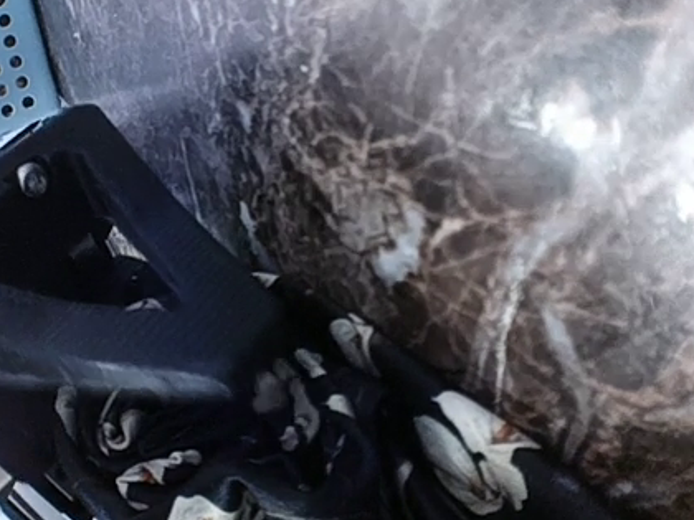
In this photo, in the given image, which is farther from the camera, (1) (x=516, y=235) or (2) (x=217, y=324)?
(2) (x=217, y=324)

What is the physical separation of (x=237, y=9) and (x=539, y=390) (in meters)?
0.063

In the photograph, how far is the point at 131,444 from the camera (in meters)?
0.085

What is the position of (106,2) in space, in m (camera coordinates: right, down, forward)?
(-0.068, -0.073, 0.139)

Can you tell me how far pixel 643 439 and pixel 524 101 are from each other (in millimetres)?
30

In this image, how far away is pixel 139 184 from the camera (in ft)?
0.317

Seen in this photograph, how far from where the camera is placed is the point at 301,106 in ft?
0.231

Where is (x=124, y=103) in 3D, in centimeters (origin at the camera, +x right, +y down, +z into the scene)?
(-7.0, -4.9, 16.4)

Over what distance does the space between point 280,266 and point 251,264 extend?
16mm

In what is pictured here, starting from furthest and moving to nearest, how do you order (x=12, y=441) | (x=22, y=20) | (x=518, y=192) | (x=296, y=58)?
(x=22, y=20), (x=12, y=441), (x=296, y=58), (x=518, y=192)

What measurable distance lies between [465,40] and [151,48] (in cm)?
9.8

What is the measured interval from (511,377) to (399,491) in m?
0.025

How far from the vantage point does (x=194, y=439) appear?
0.084 m

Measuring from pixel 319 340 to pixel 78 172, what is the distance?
5.9cm

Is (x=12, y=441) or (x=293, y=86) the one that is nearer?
(x=293, y=86)

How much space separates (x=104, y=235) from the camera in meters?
0.109

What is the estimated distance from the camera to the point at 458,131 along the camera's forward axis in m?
0.048

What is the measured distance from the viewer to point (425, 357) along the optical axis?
0.070 m

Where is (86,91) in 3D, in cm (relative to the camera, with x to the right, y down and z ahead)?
(-11.7, -7.6, 22.9)

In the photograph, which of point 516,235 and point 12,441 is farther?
point 12,441

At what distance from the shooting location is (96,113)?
0.111m

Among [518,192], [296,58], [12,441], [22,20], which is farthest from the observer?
[22,20]

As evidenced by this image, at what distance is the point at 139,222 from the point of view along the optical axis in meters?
0.090
